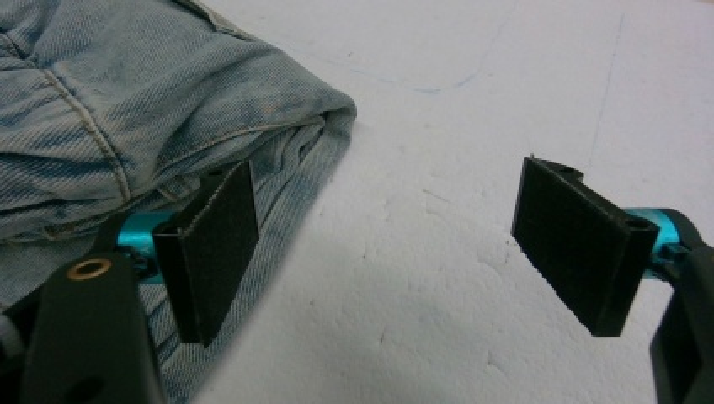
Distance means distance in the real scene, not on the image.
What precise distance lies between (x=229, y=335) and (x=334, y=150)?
0.09 m

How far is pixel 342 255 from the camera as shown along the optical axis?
15.0 centimetres

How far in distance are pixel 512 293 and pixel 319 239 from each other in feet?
0.26

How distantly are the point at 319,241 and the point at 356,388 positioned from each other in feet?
0.19

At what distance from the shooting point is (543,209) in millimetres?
96

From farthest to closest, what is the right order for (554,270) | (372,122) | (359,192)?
(372,122)
(359,192)
(554,270)

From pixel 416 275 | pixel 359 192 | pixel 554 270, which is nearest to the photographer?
pixel 554 270

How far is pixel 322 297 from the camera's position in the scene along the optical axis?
0.460 feet

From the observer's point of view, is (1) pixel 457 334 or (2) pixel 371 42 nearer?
(1) pixel 457 334

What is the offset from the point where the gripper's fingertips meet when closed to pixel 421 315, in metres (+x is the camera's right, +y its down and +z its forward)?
(0.016, 0.034, 0.024)

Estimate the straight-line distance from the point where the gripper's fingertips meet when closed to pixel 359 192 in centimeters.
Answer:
5.8

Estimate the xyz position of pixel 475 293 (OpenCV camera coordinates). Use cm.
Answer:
(4.6, 3.5, 14.1)

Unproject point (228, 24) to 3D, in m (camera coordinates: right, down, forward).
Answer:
(-0.054, -0.076, 0.154)

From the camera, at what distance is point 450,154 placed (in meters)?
0.18

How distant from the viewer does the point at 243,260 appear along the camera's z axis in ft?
0.33

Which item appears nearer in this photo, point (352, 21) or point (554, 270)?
point (554, 270)

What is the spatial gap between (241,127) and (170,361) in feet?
0.28

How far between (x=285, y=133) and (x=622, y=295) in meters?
0.13

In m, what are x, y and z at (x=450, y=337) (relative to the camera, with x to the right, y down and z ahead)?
(0.034, 0.049, 0.132)

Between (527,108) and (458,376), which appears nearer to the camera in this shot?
(458,376)

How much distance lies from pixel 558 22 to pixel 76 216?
0.964ft

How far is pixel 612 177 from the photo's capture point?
172 millimetres

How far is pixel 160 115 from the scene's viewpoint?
12.0 centimetres

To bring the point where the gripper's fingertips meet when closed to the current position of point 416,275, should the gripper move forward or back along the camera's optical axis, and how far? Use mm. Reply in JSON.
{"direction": "forward", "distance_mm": 33}

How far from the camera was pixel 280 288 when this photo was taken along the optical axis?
0.14 meters

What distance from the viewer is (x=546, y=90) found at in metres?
0.21

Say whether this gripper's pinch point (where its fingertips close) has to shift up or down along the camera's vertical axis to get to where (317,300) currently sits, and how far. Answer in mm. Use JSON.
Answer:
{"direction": "down", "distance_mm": 29}
